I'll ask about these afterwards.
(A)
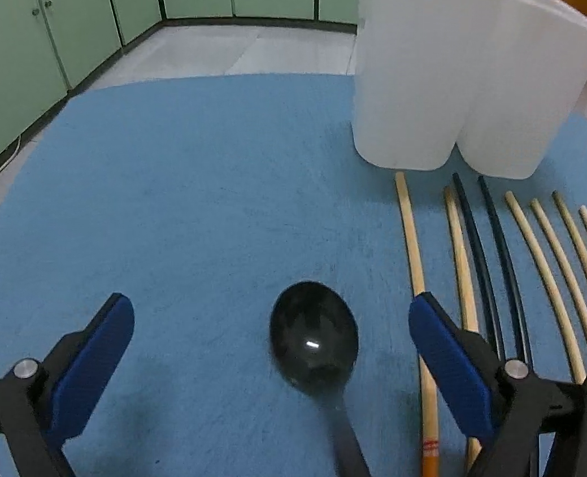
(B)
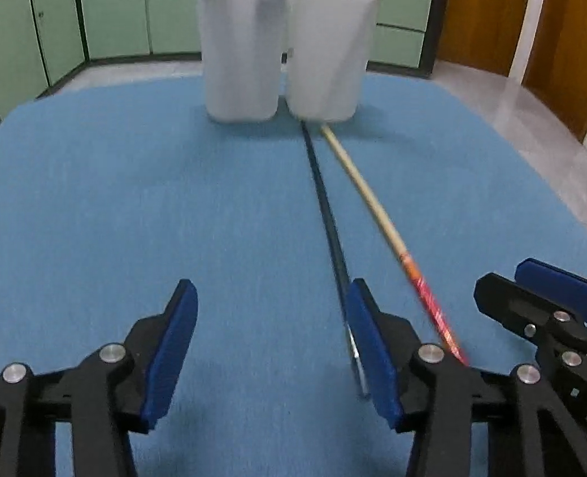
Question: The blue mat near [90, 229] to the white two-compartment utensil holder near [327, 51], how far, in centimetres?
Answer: 23.0 cm

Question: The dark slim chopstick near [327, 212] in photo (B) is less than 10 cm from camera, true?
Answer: no

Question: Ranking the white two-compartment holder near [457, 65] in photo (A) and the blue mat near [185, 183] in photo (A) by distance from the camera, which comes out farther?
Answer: the blue mat

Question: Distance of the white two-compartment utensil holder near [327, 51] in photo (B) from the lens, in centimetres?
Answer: 25.9 cm

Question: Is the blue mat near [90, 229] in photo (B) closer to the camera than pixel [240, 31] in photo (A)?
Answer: yes

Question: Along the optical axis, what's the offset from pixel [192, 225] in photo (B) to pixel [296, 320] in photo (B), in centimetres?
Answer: -3.8 cm

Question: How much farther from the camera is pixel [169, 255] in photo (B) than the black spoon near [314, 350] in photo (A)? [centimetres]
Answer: 6.2 cm

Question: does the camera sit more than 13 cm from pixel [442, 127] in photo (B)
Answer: yes

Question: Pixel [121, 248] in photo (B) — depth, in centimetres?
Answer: 19.1 cm

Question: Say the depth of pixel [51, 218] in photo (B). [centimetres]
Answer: 20.0 cm

